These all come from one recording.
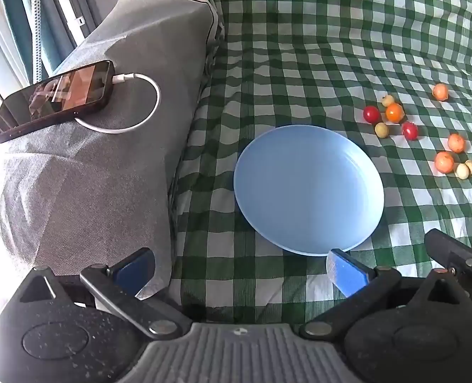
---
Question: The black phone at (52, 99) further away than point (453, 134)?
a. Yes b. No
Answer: b

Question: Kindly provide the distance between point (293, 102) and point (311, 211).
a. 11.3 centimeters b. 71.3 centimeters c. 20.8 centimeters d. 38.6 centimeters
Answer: c

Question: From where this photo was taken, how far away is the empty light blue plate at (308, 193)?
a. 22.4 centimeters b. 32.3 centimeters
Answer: b

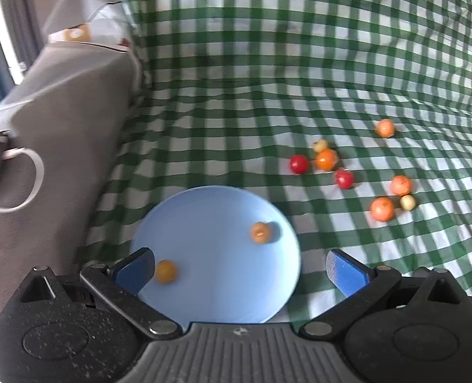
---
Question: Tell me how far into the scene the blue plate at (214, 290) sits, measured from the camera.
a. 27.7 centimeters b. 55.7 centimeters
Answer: a

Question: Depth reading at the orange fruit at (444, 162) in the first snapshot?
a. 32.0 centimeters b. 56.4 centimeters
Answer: a

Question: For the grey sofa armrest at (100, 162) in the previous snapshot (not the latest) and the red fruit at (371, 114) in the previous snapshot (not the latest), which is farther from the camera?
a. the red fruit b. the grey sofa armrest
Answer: a

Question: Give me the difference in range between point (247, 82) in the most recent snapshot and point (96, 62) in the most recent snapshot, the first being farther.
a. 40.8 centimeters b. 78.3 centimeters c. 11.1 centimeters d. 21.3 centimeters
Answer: d

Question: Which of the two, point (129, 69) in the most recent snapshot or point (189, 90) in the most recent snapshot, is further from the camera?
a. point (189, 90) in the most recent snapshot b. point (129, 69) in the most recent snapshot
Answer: a

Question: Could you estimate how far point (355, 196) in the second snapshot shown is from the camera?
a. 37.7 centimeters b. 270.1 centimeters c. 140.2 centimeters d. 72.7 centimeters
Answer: a

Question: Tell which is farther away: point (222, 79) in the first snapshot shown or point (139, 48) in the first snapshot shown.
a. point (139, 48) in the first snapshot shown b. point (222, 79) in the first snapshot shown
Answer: b

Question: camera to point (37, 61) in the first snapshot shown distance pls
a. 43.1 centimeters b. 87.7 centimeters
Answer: a

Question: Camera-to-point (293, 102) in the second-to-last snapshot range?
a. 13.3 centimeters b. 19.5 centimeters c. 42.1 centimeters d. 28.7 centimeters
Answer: c

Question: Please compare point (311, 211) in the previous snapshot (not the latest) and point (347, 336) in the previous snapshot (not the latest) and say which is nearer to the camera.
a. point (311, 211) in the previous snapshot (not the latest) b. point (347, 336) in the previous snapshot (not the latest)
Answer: b

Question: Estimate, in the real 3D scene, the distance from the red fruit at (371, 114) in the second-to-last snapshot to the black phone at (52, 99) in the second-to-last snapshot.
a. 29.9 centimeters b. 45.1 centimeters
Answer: b

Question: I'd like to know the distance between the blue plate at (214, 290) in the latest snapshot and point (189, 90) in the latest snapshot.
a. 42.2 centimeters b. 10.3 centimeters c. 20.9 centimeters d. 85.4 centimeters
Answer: a

